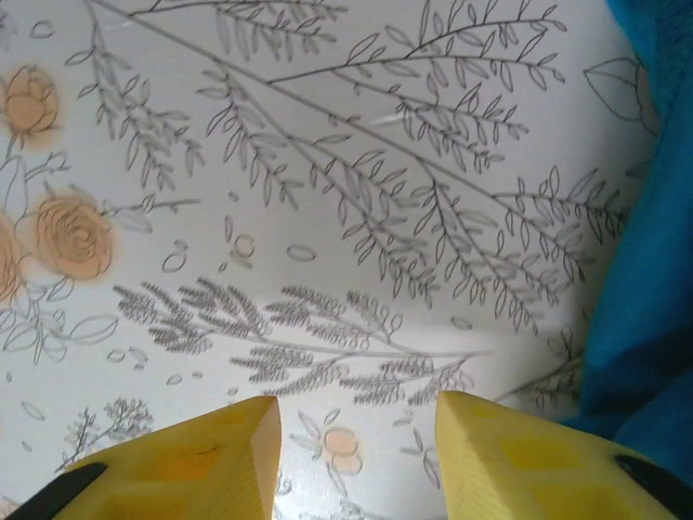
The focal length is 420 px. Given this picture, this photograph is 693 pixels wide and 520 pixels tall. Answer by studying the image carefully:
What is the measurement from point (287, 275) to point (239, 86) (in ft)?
0.17

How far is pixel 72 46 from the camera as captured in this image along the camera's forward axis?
112 millimetres

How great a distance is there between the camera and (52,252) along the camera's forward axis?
13.2 cm

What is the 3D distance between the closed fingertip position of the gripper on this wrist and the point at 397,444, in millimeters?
42

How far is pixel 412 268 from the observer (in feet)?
0.37

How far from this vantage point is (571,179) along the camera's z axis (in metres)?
0.10

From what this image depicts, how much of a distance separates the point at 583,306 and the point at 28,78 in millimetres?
162

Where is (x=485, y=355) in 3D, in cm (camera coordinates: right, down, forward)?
(3.7, 2.6, 11.5)

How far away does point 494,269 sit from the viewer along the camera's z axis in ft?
0.35

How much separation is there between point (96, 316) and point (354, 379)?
0.09 meters

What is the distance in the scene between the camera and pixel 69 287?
0.442ft

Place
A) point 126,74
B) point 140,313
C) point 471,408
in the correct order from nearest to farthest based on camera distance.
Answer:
1. point 471,408
2. point 126,74
3. point 140,313

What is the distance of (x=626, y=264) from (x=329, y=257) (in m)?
0.07

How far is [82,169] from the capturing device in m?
0.12

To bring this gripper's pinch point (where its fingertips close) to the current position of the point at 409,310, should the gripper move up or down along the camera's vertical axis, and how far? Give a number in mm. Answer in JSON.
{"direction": "up", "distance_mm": 21}

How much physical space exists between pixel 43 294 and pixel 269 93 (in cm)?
10.1

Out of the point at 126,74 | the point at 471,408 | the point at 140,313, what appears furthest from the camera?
the point at 140,313

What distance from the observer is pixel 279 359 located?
0.13 metres

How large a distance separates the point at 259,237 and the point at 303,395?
0.05 metres

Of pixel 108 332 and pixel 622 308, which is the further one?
pixel 108 332

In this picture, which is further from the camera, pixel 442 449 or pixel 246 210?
pixel 246 210

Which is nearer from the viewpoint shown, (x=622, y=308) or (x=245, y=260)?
(x=622, y=308)

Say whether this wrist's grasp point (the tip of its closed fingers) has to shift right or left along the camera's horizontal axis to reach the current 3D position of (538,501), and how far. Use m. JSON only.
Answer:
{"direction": "right", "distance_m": 0.024}

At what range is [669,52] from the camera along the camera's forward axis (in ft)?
0.28

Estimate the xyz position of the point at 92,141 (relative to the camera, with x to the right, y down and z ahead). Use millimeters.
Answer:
(-73, -34, 119)

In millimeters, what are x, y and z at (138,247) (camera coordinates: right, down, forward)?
(-64, -4, 126)

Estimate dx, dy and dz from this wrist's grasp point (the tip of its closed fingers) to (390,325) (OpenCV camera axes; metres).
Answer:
(0.009, -0.016, 0.024)
